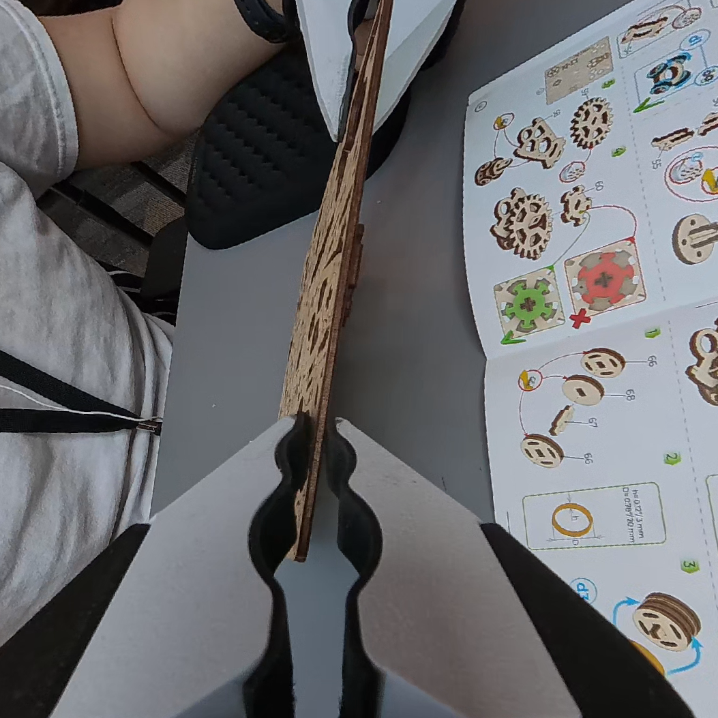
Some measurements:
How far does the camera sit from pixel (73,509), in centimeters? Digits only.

35.8

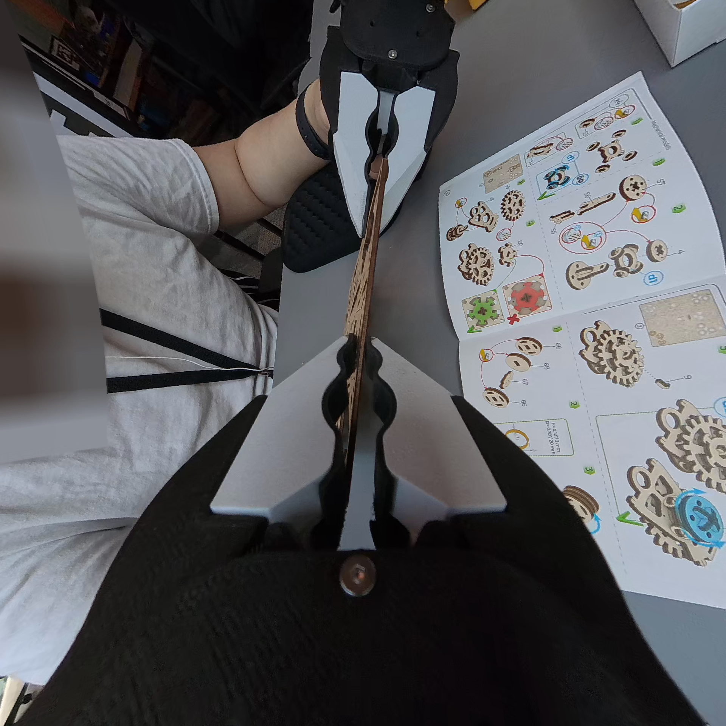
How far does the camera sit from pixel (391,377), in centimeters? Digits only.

10.3

